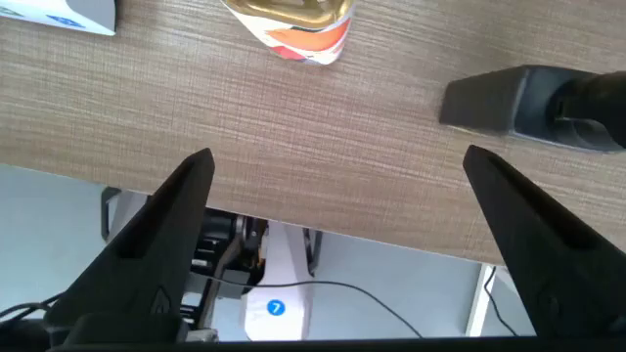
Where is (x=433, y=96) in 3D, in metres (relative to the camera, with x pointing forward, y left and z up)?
(0.247, -0.095, 0.061)

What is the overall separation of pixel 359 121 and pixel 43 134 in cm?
25.7

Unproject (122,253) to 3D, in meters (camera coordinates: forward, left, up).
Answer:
(0.078, 0.046, -0.019)

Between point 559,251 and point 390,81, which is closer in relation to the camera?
point 559,251

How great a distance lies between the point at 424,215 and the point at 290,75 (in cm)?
15.6

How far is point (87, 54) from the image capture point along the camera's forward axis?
248mm

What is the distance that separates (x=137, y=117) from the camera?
0.255 metres

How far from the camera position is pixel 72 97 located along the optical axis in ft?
0.833

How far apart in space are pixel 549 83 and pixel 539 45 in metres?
0.122

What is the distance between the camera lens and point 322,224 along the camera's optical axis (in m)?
0.266

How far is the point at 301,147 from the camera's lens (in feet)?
0.835

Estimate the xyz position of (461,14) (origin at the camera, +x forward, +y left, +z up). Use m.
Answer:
(0.236, -0.112, 0.120)

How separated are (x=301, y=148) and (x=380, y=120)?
0.216 feet

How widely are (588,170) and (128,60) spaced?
0.377m

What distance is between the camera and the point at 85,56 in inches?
9.79

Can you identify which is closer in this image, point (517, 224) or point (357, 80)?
point (517, 224)

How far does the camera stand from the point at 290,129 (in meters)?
0.252

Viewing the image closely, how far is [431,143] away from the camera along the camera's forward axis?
252 mm

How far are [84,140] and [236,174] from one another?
0.127 m

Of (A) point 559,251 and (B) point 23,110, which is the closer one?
(A) point 559,251

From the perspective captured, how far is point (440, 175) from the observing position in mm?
256
